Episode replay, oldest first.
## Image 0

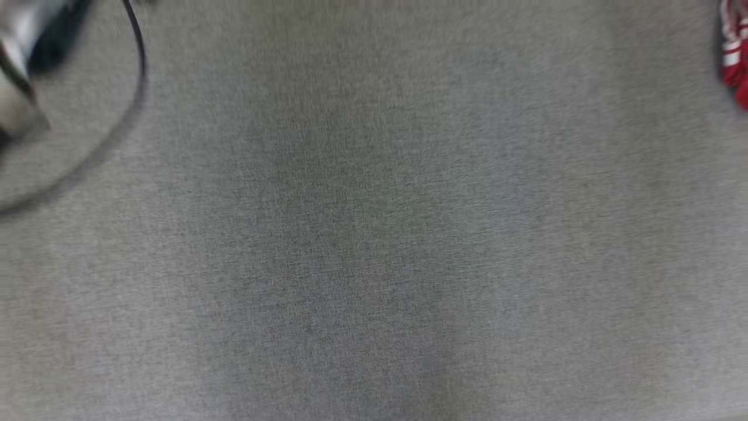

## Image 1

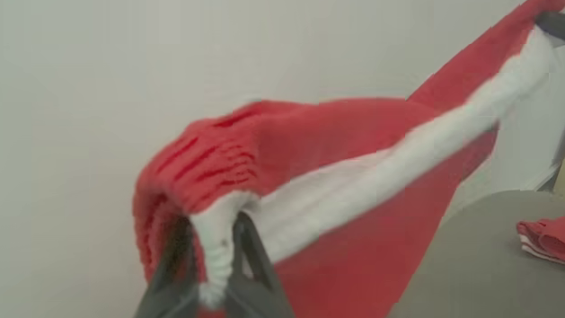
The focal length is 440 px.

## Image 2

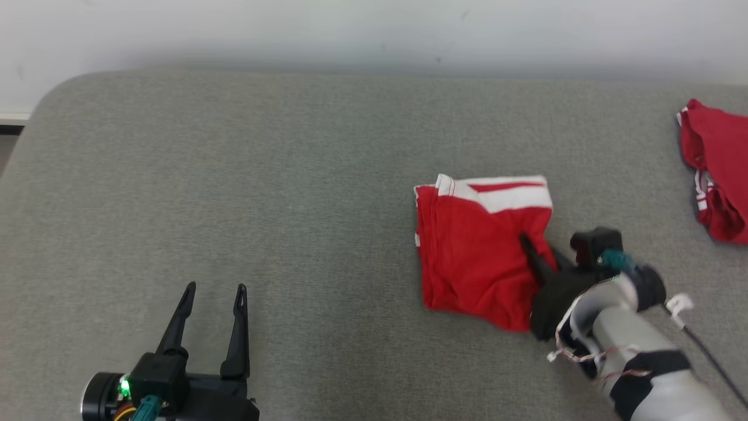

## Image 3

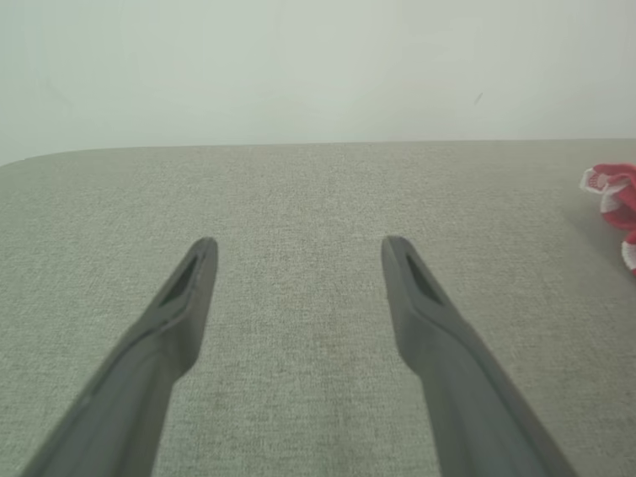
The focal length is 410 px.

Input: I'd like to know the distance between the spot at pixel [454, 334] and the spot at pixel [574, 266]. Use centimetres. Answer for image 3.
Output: Approximately 21.7 cm.
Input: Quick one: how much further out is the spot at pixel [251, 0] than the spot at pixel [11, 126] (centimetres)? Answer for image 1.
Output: It's 12.5 cm farther away.
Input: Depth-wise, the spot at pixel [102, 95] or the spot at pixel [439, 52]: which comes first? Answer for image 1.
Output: The spot at pixel [102, 95] is in front.
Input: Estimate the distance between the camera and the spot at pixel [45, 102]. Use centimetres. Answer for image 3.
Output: 55.3 cm, roughly.
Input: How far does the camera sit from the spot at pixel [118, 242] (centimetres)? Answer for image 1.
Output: Maybe 32.8 cm.
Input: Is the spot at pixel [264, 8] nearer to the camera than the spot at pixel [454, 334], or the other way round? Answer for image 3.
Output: The spot at pixel [454, 334], I think.
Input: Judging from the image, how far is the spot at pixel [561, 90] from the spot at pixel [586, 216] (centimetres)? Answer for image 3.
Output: The distance is about 38.2 cm.
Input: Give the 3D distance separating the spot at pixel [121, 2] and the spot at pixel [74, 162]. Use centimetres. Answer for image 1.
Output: They're about 11.2 cm apart.
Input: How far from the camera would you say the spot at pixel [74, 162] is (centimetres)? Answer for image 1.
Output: Roughly 28.5 cm from the viewpoint.
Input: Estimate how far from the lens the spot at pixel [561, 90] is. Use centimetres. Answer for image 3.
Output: It's 59.3 cm away.
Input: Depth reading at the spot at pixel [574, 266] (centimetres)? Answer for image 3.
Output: Around 25.4 cm.
